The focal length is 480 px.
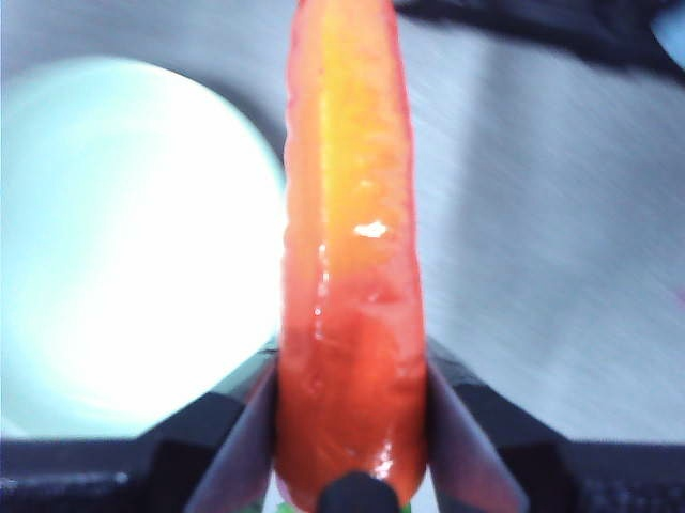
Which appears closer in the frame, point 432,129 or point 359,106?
point 359,106

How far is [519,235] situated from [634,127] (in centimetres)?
7.8

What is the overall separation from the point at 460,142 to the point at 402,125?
149mm

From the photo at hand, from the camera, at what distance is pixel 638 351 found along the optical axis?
0.23m

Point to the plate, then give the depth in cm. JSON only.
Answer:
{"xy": [130, 246], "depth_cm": 26.4}

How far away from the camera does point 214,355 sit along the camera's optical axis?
25.3 cm

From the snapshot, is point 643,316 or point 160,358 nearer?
point 643,316

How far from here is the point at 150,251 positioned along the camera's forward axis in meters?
0.26

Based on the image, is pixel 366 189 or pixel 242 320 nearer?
pixel 366 189

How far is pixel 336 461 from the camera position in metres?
0.10

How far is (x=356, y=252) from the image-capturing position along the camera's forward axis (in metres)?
0.10

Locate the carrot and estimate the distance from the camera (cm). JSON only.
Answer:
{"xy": [352, 278], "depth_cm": 10.0}

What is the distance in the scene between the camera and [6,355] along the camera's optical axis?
26.6 cm

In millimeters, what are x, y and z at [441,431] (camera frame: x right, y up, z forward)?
(18, -36, 98)

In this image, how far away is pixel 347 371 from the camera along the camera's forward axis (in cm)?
9.7

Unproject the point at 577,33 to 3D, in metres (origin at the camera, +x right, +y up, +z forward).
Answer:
(0.110, 0.107, 0.235)

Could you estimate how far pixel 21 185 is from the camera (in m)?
0.28

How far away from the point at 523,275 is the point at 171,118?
7.96 inches
